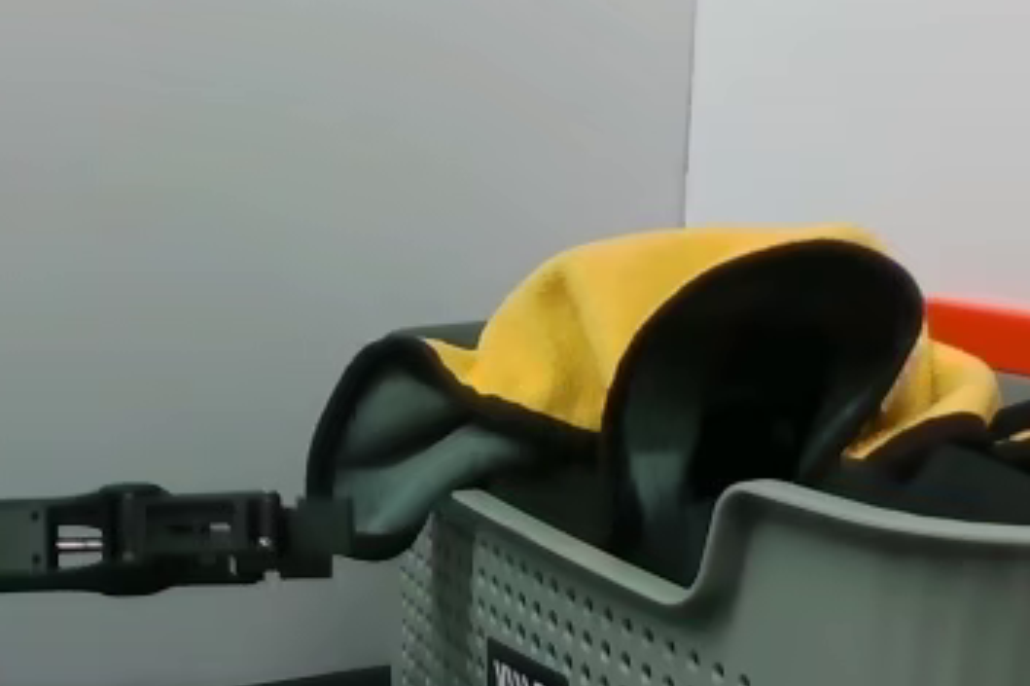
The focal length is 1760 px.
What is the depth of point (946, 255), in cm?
72.8
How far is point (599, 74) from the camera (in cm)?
84.6
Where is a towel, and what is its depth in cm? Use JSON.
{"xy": [669, 378], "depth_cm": 49.8}
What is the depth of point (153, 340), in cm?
80.0
